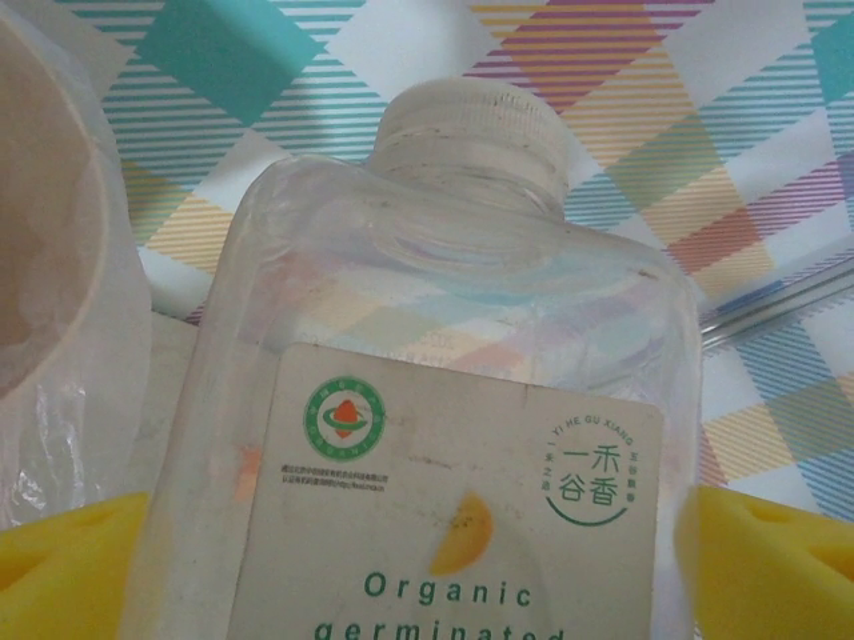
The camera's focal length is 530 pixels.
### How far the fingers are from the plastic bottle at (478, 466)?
24 mm

